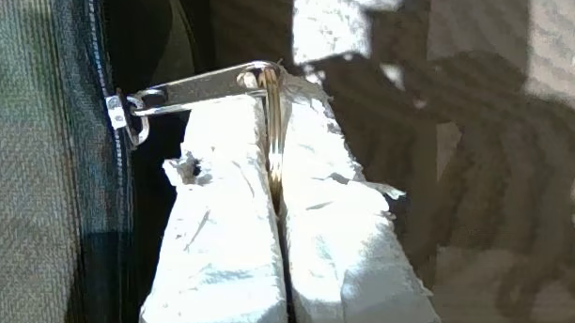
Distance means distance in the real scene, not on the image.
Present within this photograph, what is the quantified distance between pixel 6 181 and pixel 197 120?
0.042 meters

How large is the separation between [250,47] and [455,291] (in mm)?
142

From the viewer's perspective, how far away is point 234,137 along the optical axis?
0.094 metres

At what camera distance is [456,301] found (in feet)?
0.934

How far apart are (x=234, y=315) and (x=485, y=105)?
217 mm

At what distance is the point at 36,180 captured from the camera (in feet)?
0.357

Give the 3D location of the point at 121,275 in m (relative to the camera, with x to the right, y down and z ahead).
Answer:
(-0.032, 0.022, 0.114)

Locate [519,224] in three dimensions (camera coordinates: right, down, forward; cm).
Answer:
(9.8, 2.7, 27.6)

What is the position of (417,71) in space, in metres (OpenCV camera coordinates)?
(0.054, -0.039, 0.265)

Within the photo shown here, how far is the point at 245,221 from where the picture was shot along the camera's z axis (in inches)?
3.27

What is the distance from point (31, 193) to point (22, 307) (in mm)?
24

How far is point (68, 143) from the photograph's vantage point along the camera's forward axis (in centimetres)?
10.5

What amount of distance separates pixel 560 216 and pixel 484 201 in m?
0.031

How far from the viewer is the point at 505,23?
25.9 centimetres

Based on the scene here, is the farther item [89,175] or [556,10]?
[556,10]

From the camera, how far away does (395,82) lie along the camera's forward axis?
26.7 centimetres

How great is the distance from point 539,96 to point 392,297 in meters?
0.211

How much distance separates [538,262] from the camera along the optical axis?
27.8 cm

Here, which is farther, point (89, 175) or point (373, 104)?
point (373, 104)

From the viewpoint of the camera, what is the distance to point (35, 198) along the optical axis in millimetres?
110
